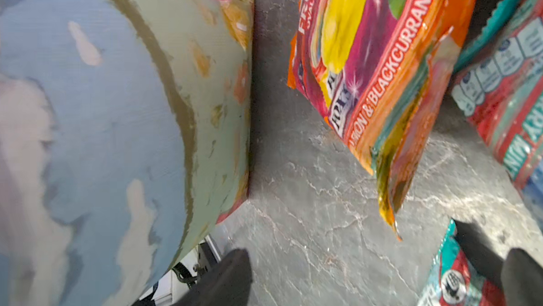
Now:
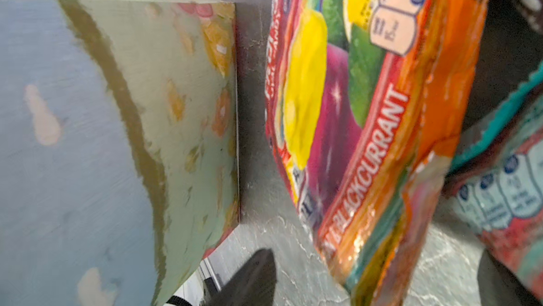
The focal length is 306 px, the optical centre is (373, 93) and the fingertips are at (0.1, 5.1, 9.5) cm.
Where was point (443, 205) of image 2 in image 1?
[448, 109]
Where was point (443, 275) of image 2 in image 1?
[444, 176]
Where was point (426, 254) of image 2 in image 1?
[430, 162]
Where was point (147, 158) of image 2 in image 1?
[179, 100]
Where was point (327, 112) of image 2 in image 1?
[368, 15]
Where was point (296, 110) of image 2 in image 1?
[337, 24]
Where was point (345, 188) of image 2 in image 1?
[380, 68]
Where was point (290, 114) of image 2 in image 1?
[330, 30]
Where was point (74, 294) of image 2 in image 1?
[124, 197]
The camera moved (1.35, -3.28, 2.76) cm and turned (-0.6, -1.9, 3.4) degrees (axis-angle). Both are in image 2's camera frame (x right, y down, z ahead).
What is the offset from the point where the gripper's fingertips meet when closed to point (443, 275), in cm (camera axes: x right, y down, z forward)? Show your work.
Match in image 1: (444, 176)
Lens distortion: small
Without the rotation = (444, 176) rotated by (0.6, 1.9, -3.4) degrees = (459, 169)
Disparity in y = 169 - 275 = -106 px
Pixels from centre = 169 - 93 = 76 px
Depth = (focal length · move down - pixels from centre · move ahead) / disparity = (306 · (-3.28) - 76 · 2.76) / (-106) = (-1003.68 - 209.76) / (-106) = -1213.44 / (-106) = 11.4 cm
Right of the camera ≈ 2.6 cm
Down from the camera ≈ 6.3 cm
From the fingertips = (right, down, depth) - fingertips = (2.6, 6.3, 11.4) - (0.1, 5.1, 9.5) = (2.5, 1.2, 1.9) cm
Is that point where the fingertips would close? no
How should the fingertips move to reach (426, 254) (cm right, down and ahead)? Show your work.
Match in image 1: (430, 162)
Lens distortion: small
Without the rotation = (430, 162) rotated by (0.6, 1.9, -3.4) degrees = (444, 155)
Disparity in y = 155 - 254 = -99 px
Pixels from centre = 155 - 93 = 62 px
Depth = (focal length · move down - pixels from centre · move ahead) / disparity = (306 · (-3.28) - 62 · 2.76) / (-99) = (-1003.68 - 171.12) / (-99) = -1174.8 / (-99) = 11.9 cm
Right of the camera ≈ 2.1 cm
Down from the camera ≈ 5.8 cm
From the fingertips = (right, down, depth) - fingertips = (2.1, 5.8, 11.9) - (0.1, 5.1, 9.5) = (2.0, 0.7, 2.4) cm
Is that point where the fingertips would close? no
